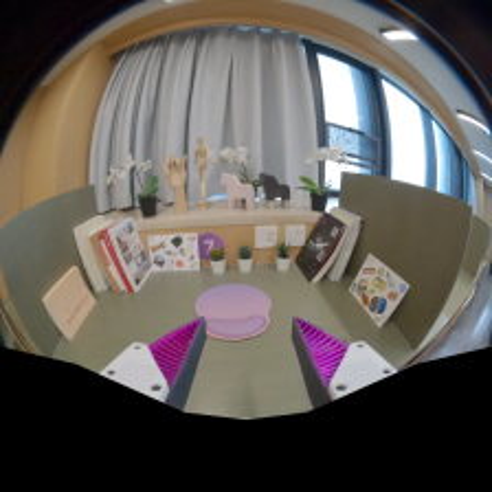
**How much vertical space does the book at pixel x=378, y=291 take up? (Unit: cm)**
12.6 centimeters.

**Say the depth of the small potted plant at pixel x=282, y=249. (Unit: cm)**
73.6 centimeters.

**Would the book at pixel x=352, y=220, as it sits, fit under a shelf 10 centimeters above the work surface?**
No.

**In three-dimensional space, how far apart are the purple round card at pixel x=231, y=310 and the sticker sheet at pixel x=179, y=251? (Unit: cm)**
34.6 centimeters.

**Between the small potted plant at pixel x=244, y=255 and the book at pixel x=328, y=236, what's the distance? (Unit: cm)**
32.3 centimeters.

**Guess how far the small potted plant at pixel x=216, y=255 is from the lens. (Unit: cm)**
72.1 centimeters.

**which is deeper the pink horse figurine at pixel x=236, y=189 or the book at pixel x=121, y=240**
The pink horse figurine.

